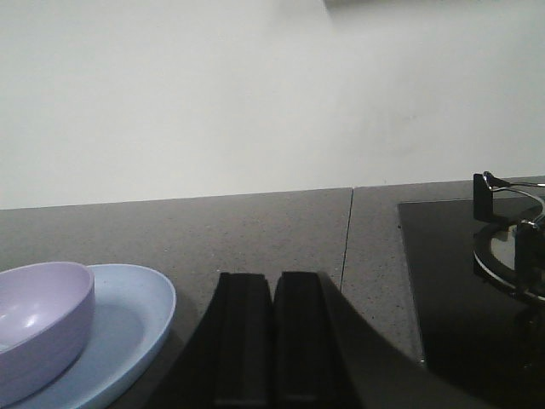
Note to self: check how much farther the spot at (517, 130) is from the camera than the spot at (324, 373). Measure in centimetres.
51.5 centimetres
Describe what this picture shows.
A gripper faces a speckled grey-brown counter with a purple bowl and a light blue dish on the left, a black glossy surface with a metal object on the right, and a plain white wall behind.
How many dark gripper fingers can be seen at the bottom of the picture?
There are two dark gripper fingers.
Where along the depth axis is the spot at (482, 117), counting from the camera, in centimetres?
60.0 centimetres
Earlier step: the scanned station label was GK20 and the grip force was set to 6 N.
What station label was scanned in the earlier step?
The scanned station label was GK20.
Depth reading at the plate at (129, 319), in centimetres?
36.5 centimetres
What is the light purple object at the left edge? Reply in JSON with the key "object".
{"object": "bowl"}
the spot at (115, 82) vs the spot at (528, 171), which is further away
the spot at (115, 82)
